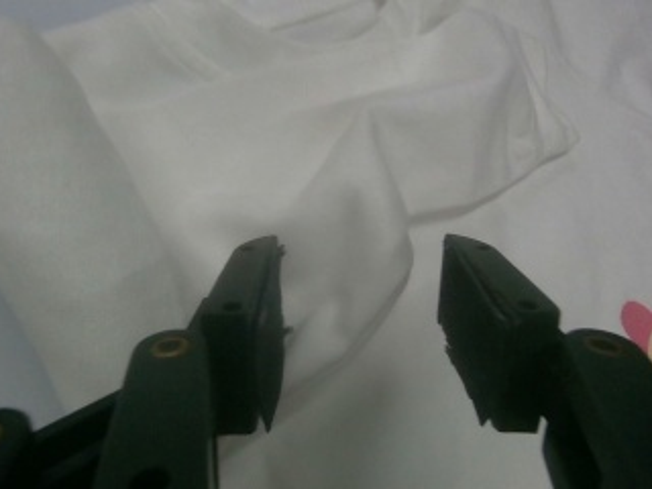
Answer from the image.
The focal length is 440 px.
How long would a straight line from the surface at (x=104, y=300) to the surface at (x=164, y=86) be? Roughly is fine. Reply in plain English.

The actual distance between the surface at (x=104, y=300) and the surface at (x=164, y=86) is close to 8 cm.

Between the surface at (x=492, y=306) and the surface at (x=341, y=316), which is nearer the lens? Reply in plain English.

Of the surface at (x=341, y=316) and the surface at (x=492, y=306), the camera is closer to the surface at (x=492, y=306).

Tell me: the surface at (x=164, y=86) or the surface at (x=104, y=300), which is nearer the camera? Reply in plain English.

In the comparison between the surface at (x=164, y=86) and the surface at (x=104, y=300), the closer to the camera is the surface at (x=104, y=300).

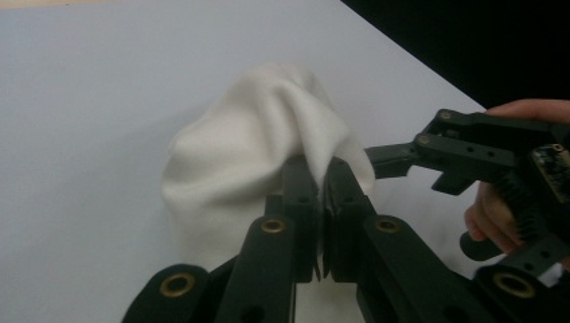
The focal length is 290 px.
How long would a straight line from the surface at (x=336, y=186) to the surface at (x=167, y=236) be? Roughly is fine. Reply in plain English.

The actual distance between the surface at (x=336, y=186) and the surface at (x=167, y=236) is close to 14 cm.

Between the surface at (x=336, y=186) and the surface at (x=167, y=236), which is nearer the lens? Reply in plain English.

Of the surface at (x=167, y=236) and the surface at (x=336, y=186), the camera is closer to the surface at (x=336, y=186).

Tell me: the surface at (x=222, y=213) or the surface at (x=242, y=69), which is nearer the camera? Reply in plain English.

In the comparison between the surface at (x=222, y=213) and the surface at (x=242, y=69), the closer to the camera is the surface at (x=222, y=213).

